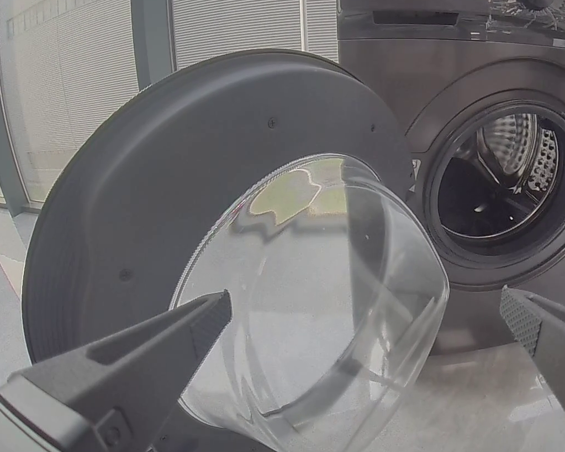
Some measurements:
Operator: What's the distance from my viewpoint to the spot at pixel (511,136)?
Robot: 23.1 inches
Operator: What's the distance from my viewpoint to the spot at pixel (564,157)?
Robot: 14.2 inches
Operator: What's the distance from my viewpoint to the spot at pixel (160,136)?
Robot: 6.0 inches
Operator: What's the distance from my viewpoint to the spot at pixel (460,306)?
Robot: 21.4 inches
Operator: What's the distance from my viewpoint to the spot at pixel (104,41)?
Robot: 37.8 inches
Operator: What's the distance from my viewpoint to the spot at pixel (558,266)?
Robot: 17.5 inches
